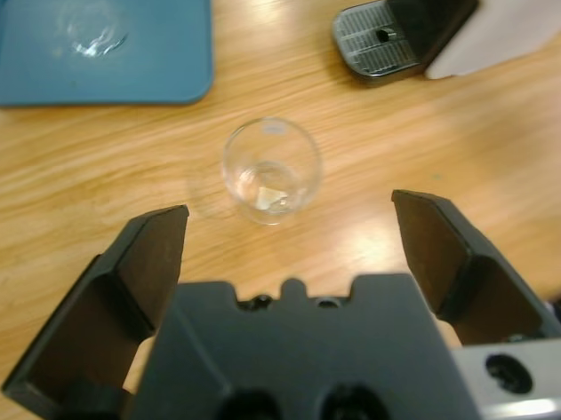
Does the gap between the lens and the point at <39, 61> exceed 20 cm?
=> yes
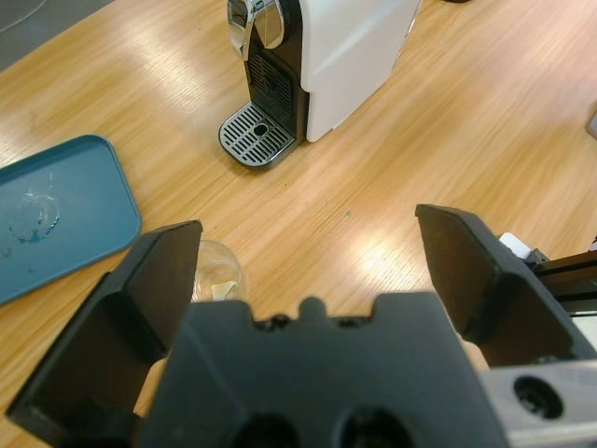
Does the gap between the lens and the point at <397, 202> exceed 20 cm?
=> yes
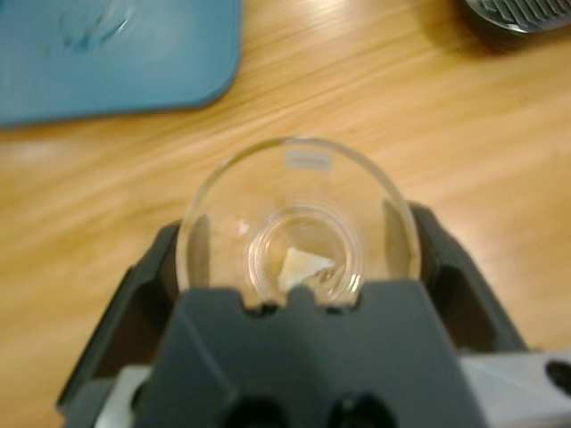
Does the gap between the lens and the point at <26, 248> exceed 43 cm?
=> no
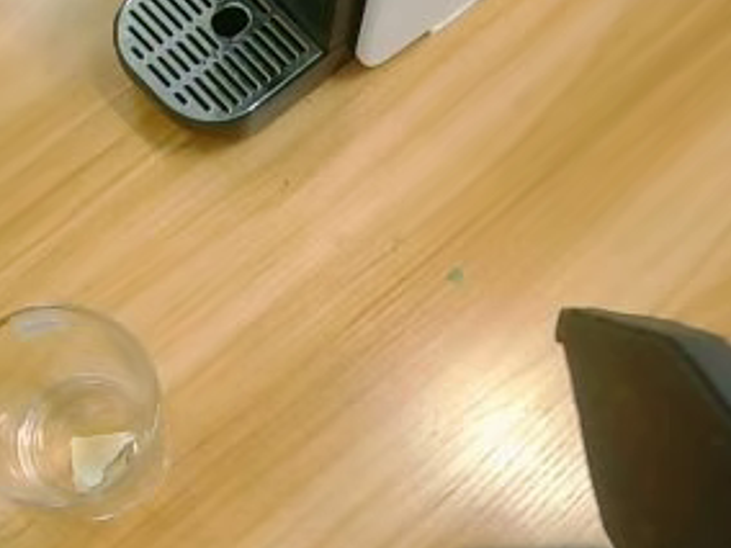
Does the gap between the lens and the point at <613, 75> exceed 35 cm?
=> yes
